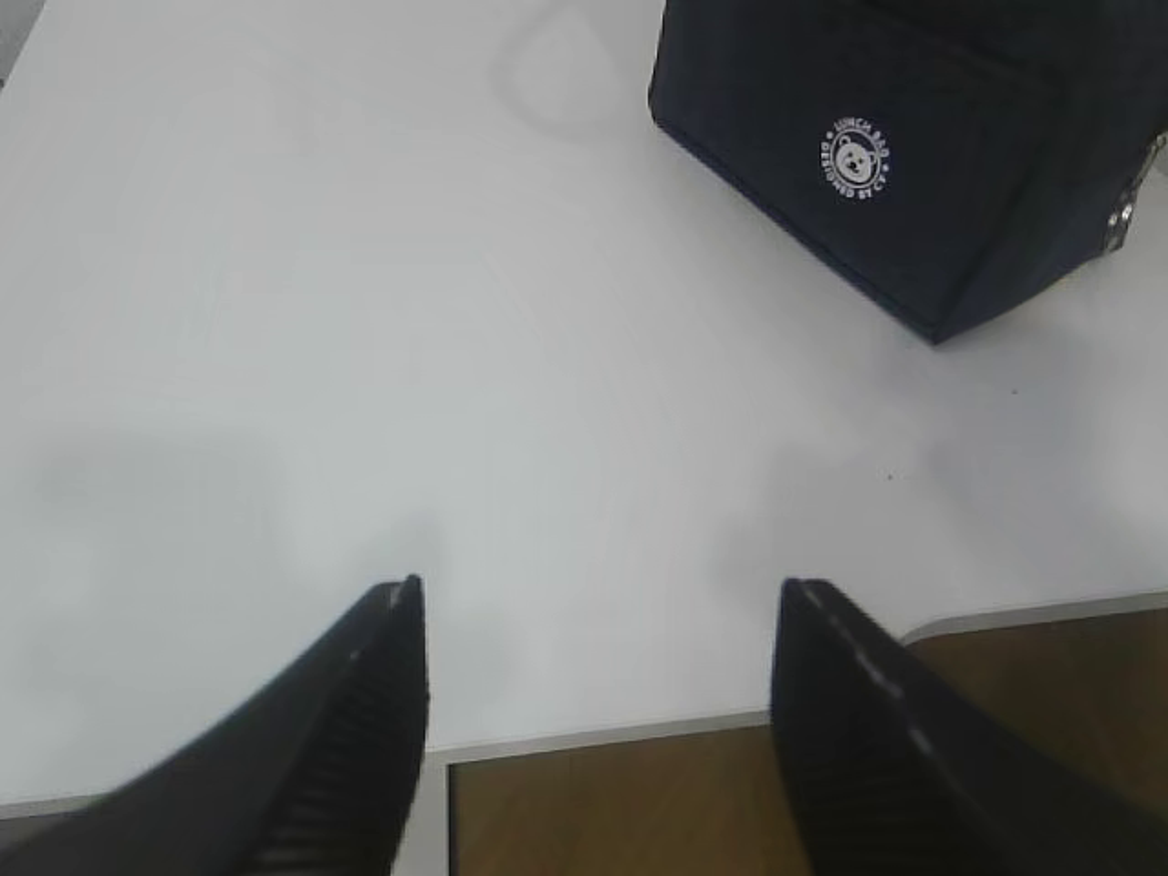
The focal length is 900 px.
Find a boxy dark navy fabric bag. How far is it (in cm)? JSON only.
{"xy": [955, 150], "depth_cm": 31.9}
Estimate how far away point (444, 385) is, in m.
0.377
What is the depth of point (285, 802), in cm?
7.1
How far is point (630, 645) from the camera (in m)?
0.302
